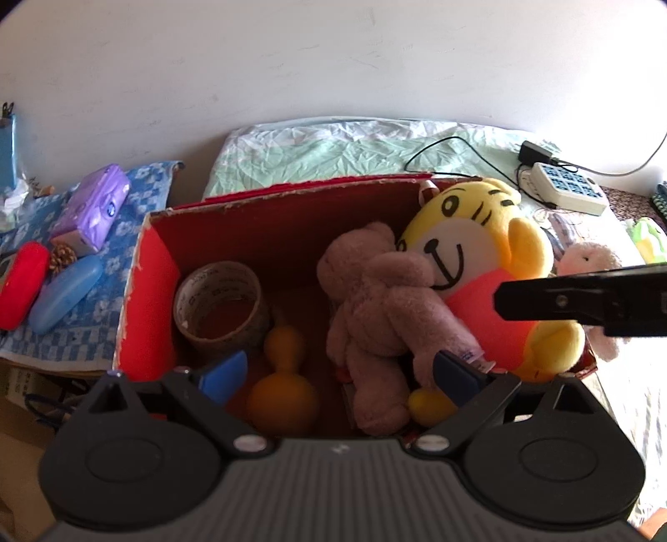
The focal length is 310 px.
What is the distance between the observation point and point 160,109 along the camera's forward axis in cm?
46.5

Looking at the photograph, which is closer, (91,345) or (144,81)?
(91,345)

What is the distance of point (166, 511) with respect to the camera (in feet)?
0.12

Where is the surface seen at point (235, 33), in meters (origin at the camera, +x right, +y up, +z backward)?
(-0.186, 0.418, -0.385)

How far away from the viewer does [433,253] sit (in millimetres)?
204

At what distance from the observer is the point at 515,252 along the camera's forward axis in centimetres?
17.1

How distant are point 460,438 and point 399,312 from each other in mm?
119

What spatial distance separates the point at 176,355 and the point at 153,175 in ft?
1.31

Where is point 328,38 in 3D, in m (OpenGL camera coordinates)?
(-0.026, 0.414, -0.420)

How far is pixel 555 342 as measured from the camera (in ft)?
0.42

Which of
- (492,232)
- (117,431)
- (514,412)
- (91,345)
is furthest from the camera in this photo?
(91,345)

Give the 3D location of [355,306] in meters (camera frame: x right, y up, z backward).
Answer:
(0.008, -0.019, -0.209)

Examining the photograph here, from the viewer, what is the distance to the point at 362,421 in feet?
0.58

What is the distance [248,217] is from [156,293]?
0.305ft

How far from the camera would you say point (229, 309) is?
0.966ft

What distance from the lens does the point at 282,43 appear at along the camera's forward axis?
0.42m

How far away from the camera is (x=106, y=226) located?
1.223 feet

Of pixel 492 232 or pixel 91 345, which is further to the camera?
pixel 91 345

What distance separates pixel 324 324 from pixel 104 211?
390 millimetres

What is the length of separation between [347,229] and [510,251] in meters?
0.13

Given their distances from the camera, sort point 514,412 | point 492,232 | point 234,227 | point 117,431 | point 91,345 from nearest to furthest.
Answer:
point 117,431 → point 514,412 → point 492,232 → point 234,227 → point 91,345

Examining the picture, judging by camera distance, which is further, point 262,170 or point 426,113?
point 426,113

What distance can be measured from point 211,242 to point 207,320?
0.285 ft
